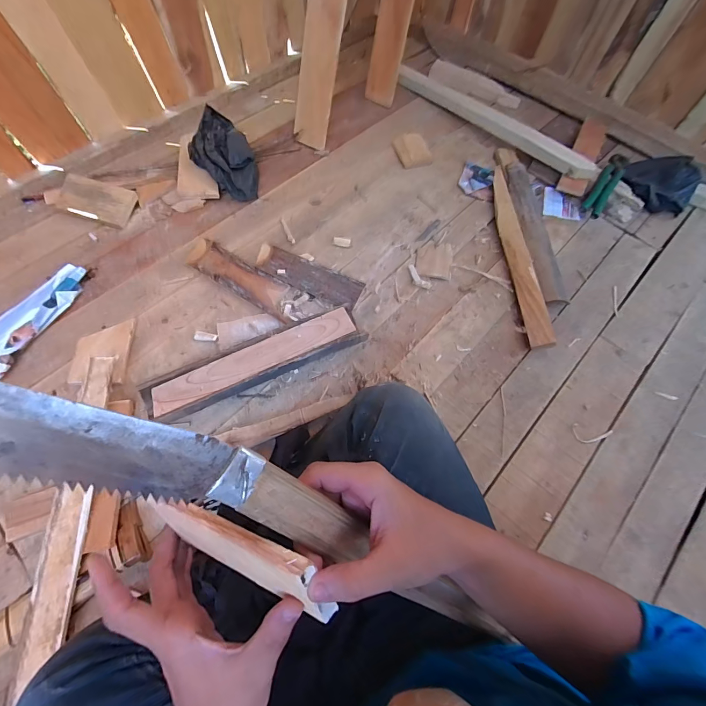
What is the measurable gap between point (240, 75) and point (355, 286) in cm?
88.1

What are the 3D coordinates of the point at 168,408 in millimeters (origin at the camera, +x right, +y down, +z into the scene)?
(-318, 95, 615)

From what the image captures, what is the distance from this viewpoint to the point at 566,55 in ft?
3.879

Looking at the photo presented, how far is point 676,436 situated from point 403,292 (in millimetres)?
604

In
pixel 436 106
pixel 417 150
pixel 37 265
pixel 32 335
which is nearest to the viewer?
pixel 32 335

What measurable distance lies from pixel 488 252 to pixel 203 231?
2.288 feet

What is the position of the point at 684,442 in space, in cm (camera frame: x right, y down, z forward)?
(63.7, 17.3, 68.3)

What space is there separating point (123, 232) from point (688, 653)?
1.098m

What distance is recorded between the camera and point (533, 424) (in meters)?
0.691

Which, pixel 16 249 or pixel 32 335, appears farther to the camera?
pixel 16 249

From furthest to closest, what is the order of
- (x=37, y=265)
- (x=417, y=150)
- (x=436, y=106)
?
(x=436, y=106), (x=417, y=150), (x=37, y=265)

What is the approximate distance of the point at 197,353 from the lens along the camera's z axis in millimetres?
720

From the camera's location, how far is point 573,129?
1.156m

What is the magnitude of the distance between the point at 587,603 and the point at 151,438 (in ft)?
1.075

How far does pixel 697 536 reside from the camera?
609 millimetres

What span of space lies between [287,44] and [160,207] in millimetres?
783

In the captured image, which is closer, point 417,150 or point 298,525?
point 298,525

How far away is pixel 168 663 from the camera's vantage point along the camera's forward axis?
227 mm

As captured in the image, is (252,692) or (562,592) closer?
(252,692)

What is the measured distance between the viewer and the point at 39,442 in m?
0.147

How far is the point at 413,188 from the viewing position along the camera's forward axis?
97.0cm

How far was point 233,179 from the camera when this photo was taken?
2.864 ft

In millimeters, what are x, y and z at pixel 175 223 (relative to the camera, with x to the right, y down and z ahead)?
(-427, -312, 859)
